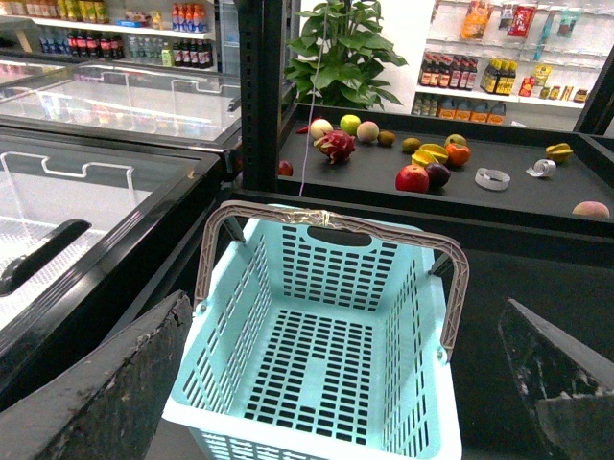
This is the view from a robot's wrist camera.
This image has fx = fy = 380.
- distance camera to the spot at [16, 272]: 507 mm.
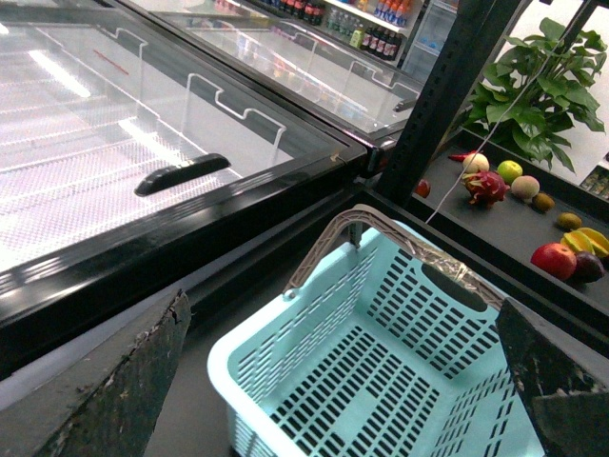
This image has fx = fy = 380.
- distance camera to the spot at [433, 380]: 632 mm.
